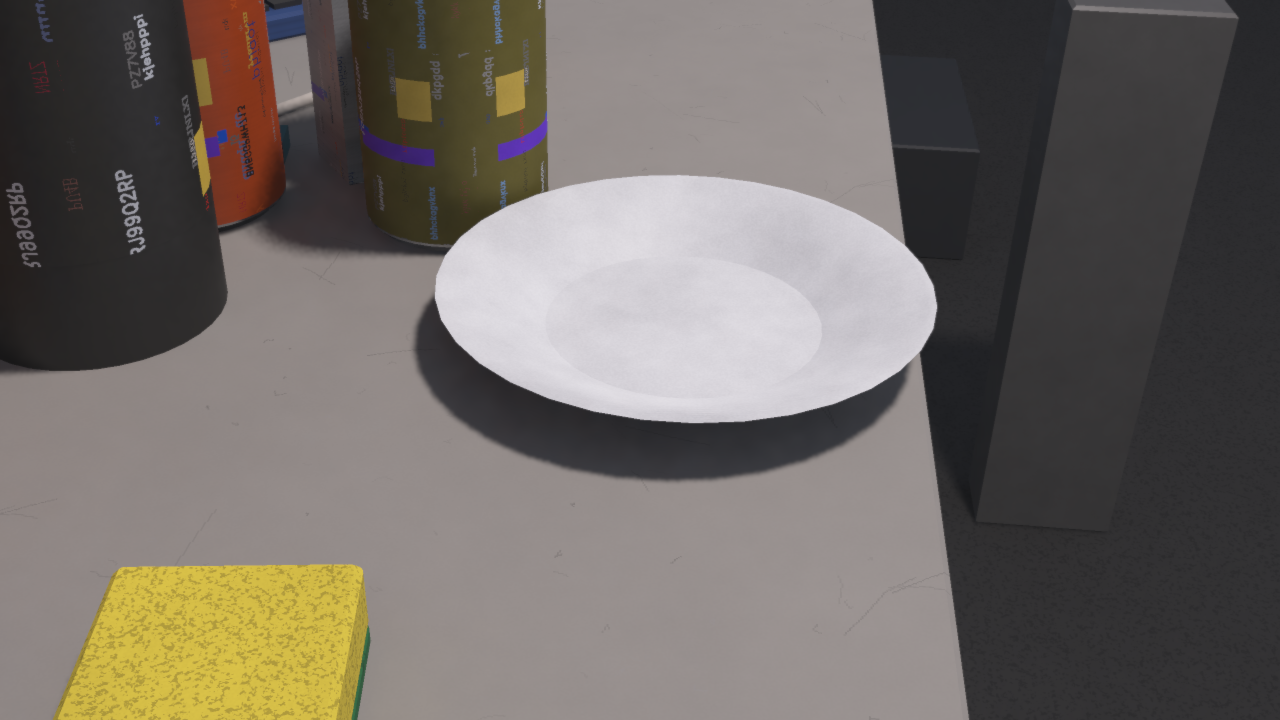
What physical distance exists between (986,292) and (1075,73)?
918mm

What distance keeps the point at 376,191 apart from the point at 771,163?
0.182m

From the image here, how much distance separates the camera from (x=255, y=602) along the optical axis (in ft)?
1.127

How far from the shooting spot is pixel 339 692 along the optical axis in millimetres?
321

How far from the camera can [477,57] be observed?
0.510 m

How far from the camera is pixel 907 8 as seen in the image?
375.5 centimetres

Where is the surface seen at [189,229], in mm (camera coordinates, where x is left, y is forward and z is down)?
(153, 480, -44)

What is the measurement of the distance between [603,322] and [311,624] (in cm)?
19.4

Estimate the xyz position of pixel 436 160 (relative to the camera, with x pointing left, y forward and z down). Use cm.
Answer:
(7.6, 52.9, -7.5)

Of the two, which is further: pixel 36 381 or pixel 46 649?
pixel 36 381

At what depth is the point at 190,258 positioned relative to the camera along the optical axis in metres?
0.484

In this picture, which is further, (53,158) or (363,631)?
(53,158)

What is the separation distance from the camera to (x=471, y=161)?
53.1 centimetres

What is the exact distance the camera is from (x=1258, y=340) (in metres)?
2.341

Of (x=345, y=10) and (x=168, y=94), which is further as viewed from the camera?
(x=345, y=10)

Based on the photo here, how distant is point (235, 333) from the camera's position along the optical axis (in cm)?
49.9

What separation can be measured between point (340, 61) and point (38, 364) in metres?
0.176
